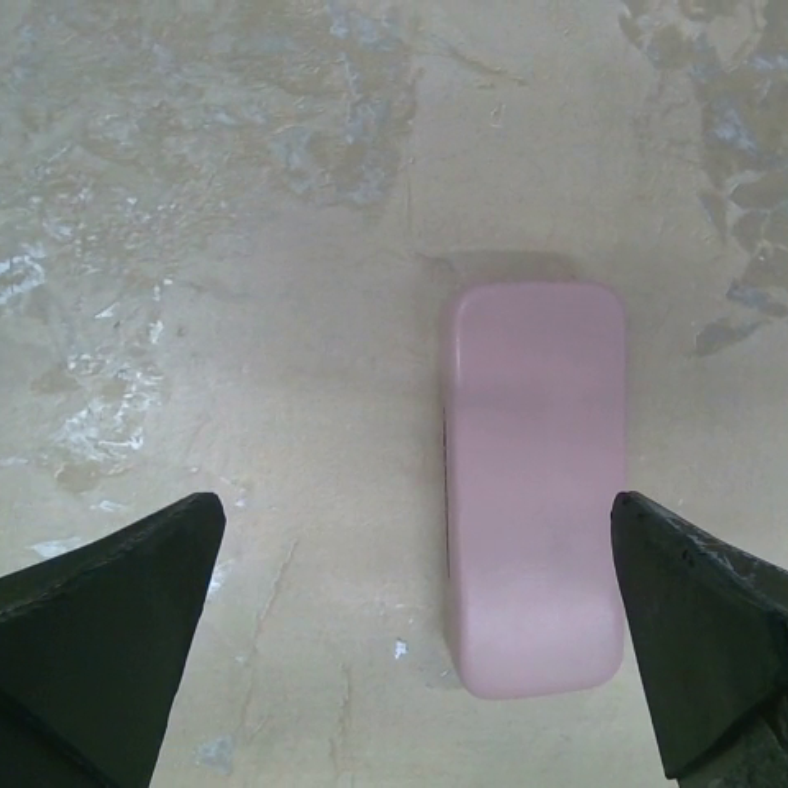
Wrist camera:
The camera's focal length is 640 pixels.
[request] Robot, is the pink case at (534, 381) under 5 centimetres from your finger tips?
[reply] No
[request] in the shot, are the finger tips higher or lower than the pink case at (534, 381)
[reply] Lower
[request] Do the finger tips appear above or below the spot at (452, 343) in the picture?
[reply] Below
